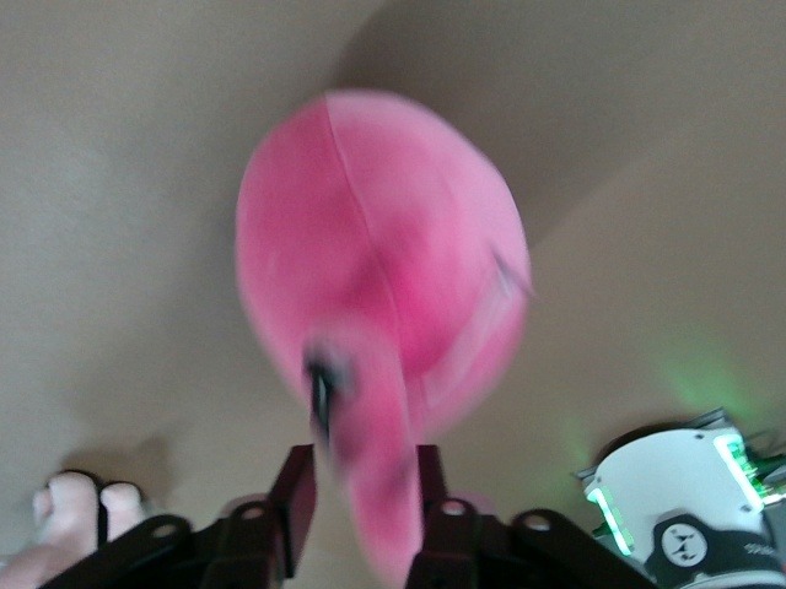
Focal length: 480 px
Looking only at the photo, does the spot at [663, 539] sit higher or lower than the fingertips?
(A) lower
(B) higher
A
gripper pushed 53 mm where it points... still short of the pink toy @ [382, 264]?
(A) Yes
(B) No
B
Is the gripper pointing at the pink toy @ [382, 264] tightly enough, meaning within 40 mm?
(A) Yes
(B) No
B
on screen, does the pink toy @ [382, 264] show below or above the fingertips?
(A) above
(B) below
A
